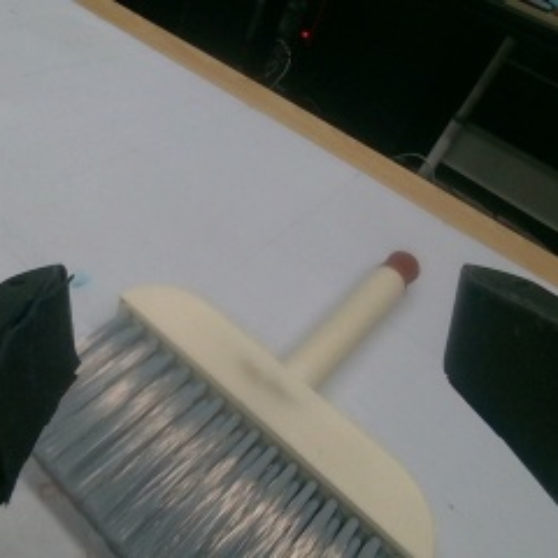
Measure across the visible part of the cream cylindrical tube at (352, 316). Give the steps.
Real size ≈ 2.1 cm
Edge pixels: (340, 304), (369, 332)
Size in the image = √((369 − 340)² + (332 − 304)²) = 40 px
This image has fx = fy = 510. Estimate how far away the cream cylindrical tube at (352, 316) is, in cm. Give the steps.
Depth = focal length × real size ÷ size in the image = 510 × 2.1 ÷ 40 = 26.8 cm
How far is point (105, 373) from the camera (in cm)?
20.4
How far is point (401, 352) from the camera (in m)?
0.285
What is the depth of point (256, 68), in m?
1.860
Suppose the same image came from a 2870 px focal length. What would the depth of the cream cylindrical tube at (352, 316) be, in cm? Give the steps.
Depth = focal length × real size ÷ size in the image = 2870 × 2.1 ÷ 40 = 150.7 cm
